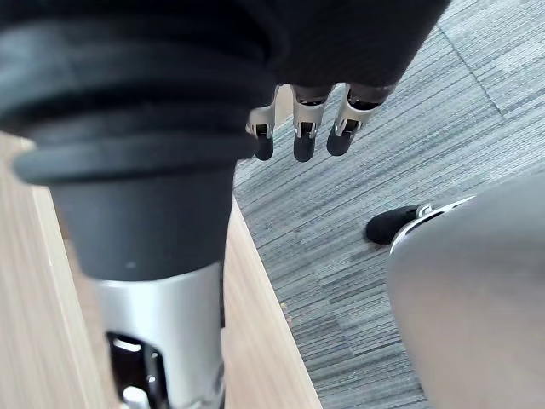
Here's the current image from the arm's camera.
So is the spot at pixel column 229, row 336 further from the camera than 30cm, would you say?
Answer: Yes
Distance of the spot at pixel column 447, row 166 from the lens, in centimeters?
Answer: That's 51.6cm.
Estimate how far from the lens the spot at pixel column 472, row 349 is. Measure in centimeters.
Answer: Somewhere near 11.7cm.
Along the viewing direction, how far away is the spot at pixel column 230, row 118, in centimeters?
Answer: Around 5.4cm.
